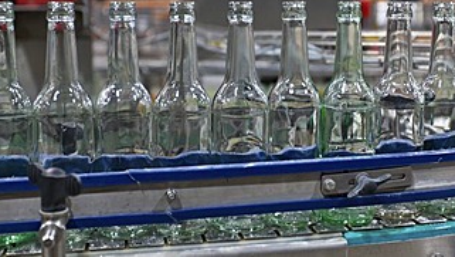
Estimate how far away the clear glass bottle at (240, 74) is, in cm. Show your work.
Opposite edges: (239, 1), (238, 156)
True size ≈ 16.7 cm
Apparent size = √((239 − 238)² + (156 − 1)²) = 155 px
Focal length ≈ 670 px
Distance = focal length × true size / apparent size = 670 × 16.7 / 155 = 72.2 cm
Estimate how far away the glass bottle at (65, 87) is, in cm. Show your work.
Opposite edges: (64, 1), (63, 168)
True size ≈ 17.2 cm
Apparent size = √((64 − 63)² + (168 − 1)²) = 167 px
Distance = focal length × true size / apparent size = 670 × 17.2 / 167 = 69.0 cm
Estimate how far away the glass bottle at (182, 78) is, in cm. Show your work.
Opposite edges: (184, 1), (180, 155)
True size ≈ 16.4 cm
Apparent size = √((184 − 180)² + (155 − 1)²) = 154 px
Distance = focal length × true size / apparent size = 670 × 16.4 / 154 = 71.4 cm
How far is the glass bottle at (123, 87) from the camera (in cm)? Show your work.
Opposite edges: (123, 1), (123, 154)
True size ≈ 16.2 cm
Apparent size = 154 − 1 = 153 px
Distance = focal length × true size / apparent size = 670 × 16.2 / 153 = 70.9 cm
